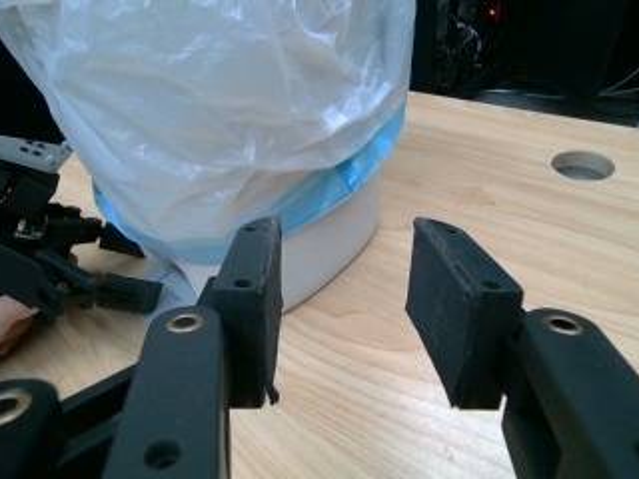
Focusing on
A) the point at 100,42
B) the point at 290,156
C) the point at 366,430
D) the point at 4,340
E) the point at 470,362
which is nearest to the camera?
the point at 470,362

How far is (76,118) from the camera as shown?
0.628 feet

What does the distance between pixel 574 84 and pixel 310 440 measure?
1713 millimetres

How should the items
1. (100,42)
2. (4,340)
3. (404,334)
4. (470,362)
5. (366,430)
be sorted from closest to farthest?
(470,362)
(100,42)
(366,430)
(404,334)
(4,340)

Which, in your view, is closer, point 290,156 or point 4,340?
point 290,156

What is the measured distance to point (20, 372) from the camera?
304 millimetres

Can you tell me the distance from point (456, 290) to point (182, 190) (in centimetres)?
16.2

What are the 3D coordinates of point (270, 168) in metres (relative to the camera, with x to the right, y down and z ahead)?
(-0.024, -0.035, 0.215)

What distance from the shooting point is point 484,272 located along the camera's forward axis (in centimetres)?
7.9

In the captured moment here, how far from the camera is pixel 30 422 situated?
5.2 cm

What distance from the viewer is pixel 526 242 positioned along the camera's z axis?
32.9 centimetres

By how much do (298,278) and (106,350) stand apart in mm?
149

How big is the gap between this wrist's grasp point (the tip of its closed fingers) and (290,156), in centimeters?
11.9

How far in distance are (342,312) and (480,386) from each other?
22.6 centimetres

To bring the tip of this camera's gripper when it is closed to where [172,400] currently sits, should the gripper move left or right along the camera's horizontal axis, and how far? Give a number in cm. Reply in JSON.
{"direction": "left", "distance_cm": 2.5}

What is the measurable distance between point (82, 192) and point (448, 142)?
405 millimetres

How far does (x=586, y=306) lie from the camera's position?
11.05 inches

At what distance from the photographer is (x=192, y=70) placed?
0.167m

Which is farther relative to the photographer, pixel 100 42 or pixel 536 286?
pixel 536 286

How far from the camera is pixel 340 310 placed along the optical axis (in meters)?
0.306

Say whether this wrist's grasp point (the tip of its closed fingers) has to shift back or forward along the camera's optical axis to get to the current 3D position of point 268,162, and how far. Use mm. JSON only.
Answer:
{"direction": "forward", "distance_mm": 100}

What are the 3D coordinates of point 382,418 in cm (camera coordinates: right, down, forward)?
(3.5, 10.0, 24.4)

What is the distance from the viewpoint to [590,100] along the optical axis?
1487mm

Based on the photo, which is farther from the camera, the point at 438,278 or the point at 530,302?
the point at 530,302

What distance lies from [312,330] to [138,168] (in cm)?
15.7

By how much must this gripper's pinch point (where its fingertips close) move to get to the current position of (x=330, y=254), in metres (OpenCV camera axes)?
(0.001, 0.004, 0.196)

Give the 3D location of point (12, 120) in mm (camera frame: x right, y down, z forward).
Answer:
(-781, -303, 1082)
